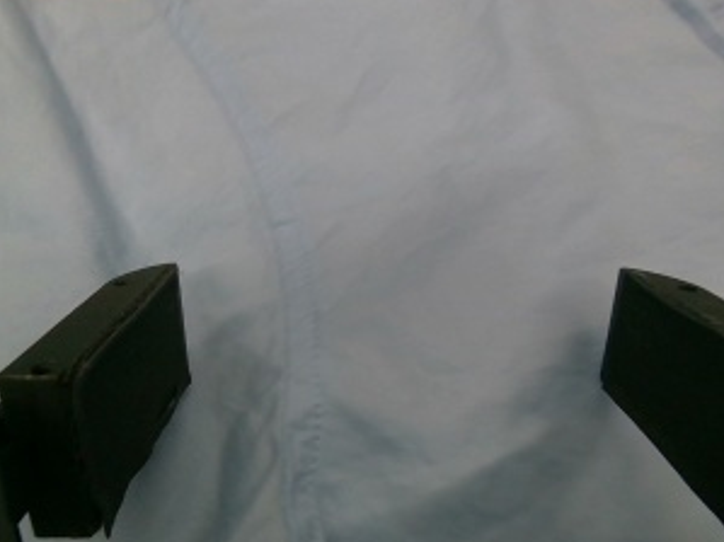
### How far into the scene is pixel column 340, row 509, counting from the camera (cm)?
9.6 cm

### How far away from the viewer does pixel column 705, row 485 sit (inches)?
2.9 in

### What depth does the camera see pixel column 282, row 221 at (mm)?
121 mm

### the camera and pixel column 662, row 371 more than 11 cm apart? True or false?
false

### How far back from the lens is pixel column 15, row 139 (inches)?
4.9 in

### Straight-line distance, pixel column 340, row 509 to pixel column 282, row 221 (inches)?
2.4 in

